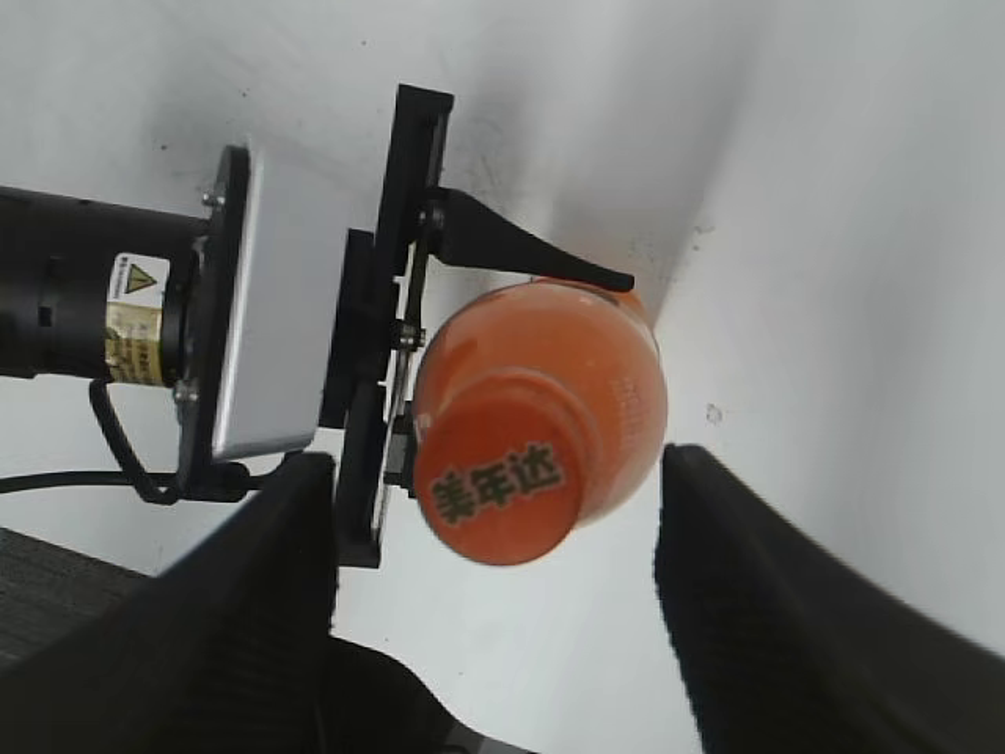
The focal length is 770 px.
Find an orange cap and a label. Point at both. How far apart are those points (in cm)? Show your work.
Orange cap: pixel (500, 464), depth ≈ 12.5 cm
Label: pixel (134, 313), depth ≈ 22.7 cm
Difference in the image plane ≈ 11.2 cm
Depth difference = 22.7 - 12.5 = 10.2 cm
Straight-line distance = √(difference in the image plane² + depth difference²) = √(11.2² + 10.2²) = 15.1 cm
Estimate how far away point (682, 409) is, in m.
0.352
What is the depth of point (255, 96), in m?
0.376
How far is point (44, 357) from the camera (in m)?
0.232
